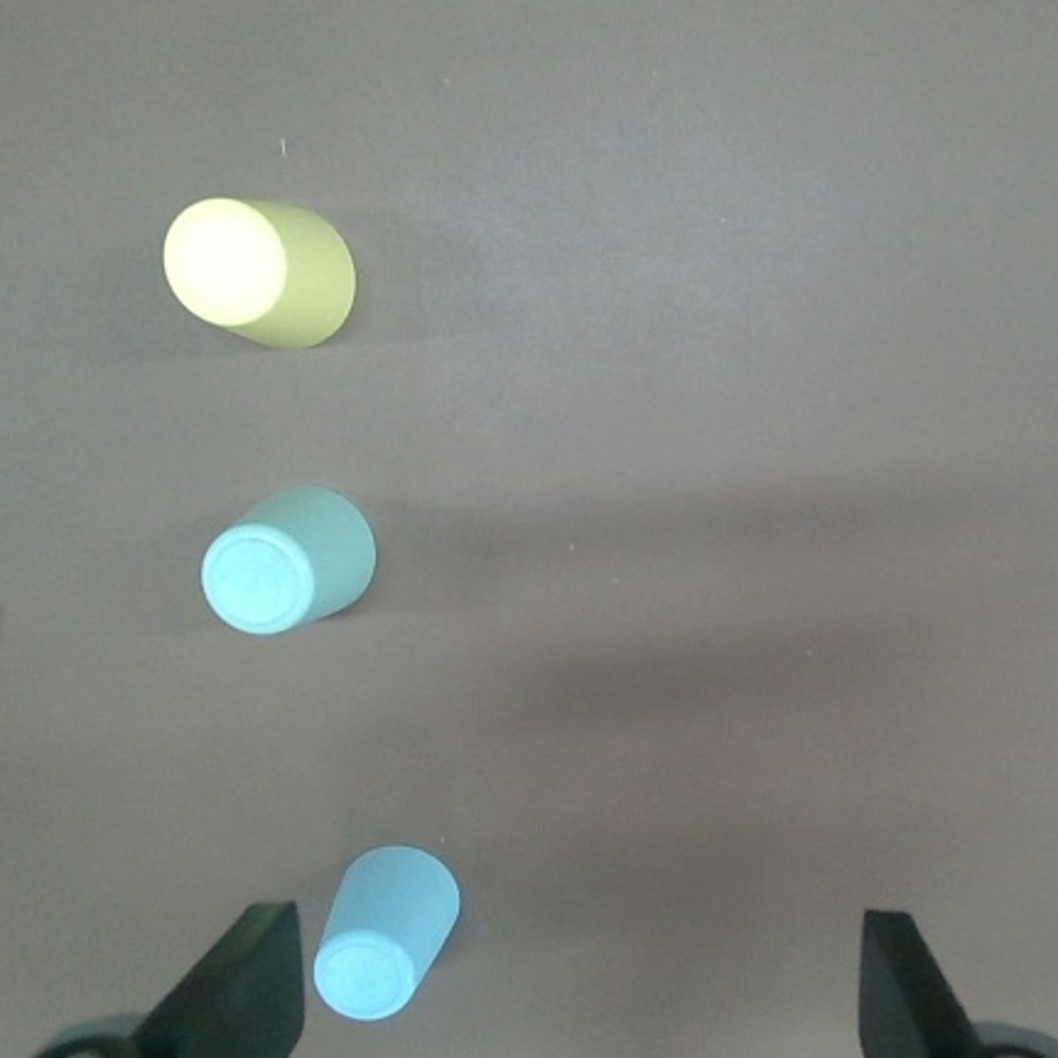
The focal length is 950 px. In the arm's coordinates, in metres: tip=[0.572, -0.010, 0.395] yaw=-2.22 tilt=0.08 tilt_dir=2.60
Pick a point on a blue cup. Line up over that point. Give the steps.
Blue cup: pixel (384, 936)
Going straight down, the gripper lands at: (622, 555)
Gap right in the image: about -0.135 m
Gap up in the image: about -0.201 m
Image right, in the arm's axes = (cos(yaw), sin(yaw)) = (cos(-2.22), sin(-2.22)) = (-0.605, -0.797)
Image up, in the arm's axes = (-sin(yaw), cos(yaw)) = (0.797, -0.605)
Move = gap right * image right + gap up * image up = -0.135 * (-0.605, -0.797) + (-0.201) * (0.797, -0.605) = (-0.079, 0.229) m
New position = tip + move = (0.572, -0.010) + (-0.079, 0.229) = (0.493, 0.219) m
Length of the move = sqrt((-0.079)^2 + 0.229^2) = 0.242 m
Lined up before moving (within 0.02 m)? 0.242 >= 0.02, so no
